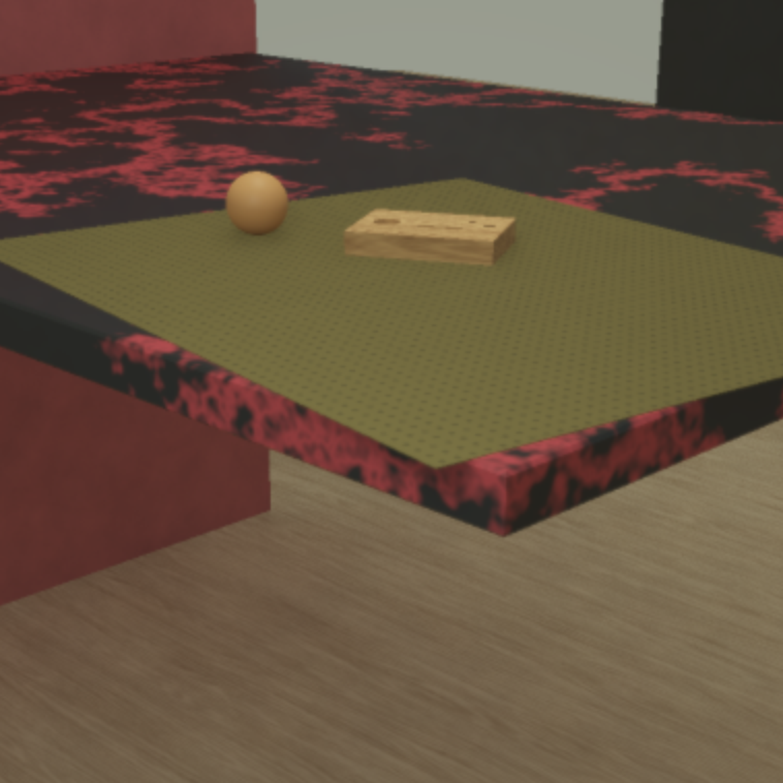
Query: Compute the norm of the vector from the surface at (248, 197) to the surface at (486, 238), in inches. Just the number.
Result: 6.2
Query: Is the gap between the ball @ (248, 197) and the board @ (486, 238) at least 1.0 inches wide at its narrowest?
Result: Yes.
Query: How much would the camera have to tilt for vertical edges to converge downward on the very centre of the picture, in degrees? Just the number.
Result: 72
